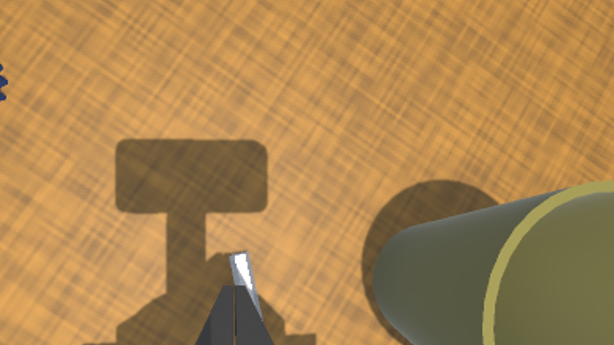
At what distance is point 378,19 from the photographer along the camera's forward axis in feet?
0.696

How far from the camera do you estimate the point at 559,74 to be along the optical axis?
235 millimetres

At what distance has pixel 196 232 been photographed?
0.573 feet

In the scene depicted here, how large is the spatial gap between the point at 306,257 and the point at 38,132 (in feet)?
0.441

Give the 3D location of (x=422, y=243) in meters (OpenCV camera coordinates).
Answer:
(0.042, 0.028, 0.157)

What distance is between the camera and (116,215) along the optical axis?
0.166 metres

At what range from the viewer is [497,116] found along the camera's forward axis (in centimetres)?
22.2

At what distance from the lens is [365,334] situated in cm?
18.9

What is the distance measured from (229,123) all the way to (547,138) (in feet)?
0.543

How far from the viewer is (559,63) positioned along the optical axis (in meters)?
0.236

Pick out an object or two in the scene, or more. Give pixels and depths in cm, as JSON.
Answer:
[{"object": "cup", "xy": [581, 323], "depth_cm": 15.9}]

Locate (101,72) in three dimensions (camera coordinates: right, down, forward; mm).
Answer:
(-95, -45, 173)

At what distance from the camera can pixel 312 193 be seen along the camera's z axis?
0.628ft
